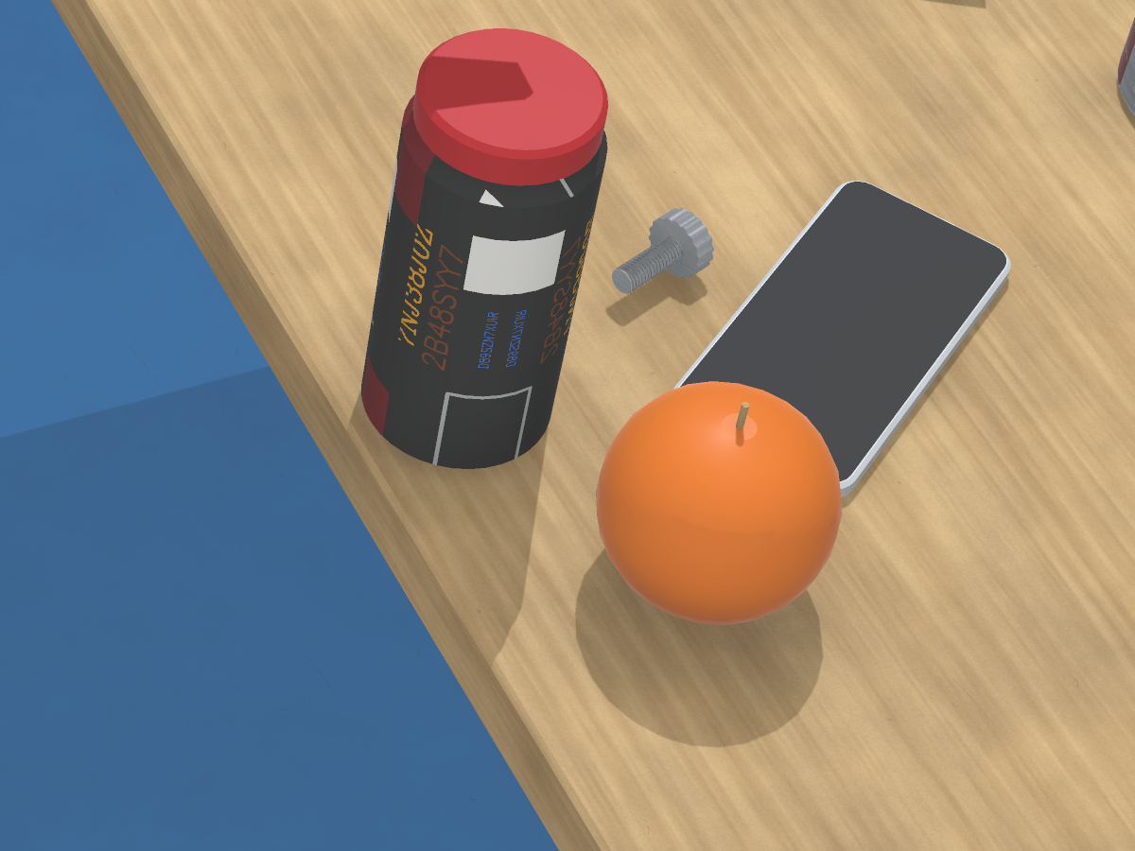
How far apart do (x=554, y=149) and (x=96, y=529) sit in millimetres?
1225

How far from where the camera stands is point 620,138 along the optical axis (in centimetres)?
129.2

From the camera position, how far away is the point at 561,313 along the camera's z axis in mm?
1125

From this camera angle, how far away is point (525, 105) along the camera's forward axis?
107.5 centimetres

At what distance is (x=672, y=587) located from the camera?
43.32 inches

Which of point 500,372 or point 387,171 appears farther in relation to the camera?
point 387,171

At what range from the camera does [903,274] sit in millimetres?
1253

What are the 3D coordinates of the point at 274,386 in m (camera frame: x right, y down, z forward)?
(-0.197, -0.026, 2.352)

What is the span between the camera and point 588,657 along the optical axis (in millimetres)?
1121

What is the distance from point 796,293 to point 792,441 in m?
0.15

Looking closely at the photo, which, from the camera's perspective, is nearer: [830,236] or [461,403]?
[461,403]

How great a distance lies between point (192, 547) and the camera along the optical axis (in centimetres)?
224.5

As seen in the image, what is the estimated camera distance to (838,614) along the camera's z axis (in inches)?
45.25

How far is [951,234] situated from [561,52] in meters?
0.23

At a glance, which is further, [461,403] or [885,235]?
[885,235]

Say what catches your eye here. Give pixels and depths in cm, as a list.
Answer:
- bolt (668, 251): 123.1 cm
- phone (858, 319): 123.4 cm

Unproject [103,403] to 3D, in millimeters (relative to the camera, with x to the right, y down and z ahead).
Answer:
(-308, -15, 2318)

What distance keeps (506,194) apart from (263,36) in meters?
0.26
